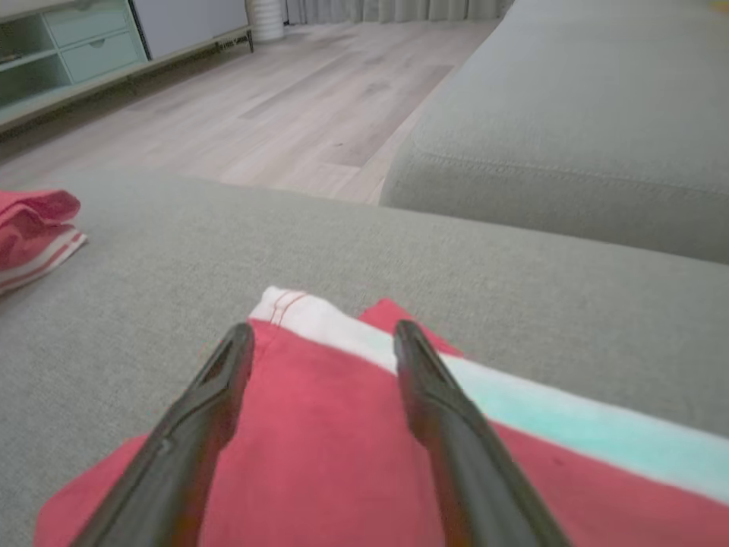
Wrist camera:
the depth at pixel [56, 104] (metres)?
approx. 1.779 metres

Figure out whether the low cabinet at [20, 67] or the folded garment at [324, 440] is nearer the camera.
the folded garment

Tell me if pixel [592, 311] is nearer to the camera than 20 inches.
yes

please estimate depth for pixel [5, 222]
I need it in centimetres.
approx. 20.4 centimetres

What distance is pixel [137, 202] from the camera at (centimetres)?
approx. 31.8 centimetres

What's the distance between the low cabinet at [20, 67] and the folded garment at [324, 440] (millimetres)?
approx. 2252 millimetres

